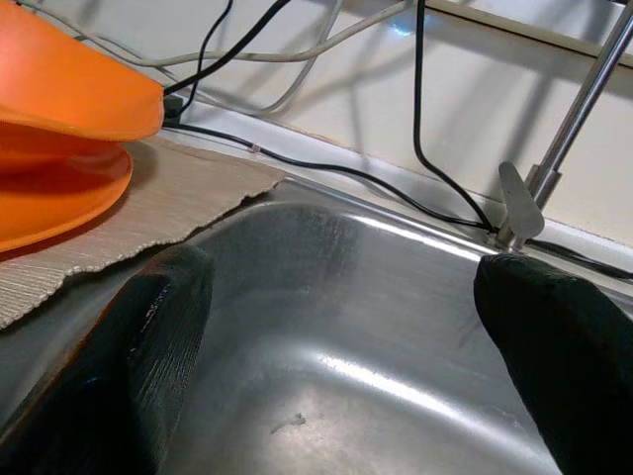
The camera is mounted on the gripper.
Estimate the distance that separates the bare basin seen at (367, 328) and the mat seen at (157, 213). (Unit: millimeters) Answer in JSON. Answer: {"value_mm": 271}
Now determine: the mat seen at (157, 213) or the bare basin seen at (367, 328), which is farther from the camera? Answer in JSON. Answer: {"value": "bare basin"}
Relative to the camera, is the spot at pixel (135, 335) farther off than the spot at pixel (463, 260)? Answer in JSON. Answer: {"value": false}
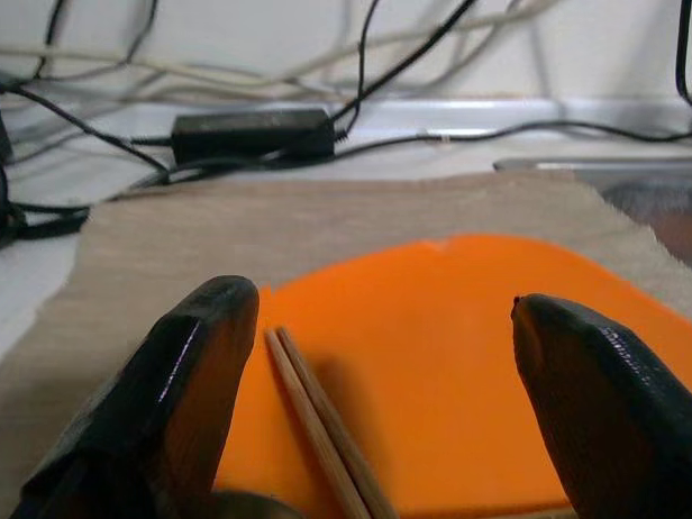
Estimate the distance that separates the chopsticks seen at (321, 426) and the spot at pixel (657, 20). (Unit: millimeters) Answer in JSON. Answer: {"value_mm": 492}
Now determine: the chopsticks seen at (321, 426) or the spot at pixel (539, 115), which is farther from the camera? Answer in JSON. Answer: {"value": "spot at pixel (539, 115)"}
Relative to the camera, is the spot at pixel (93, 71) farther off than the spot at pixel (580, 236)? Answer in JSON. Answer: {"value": true}
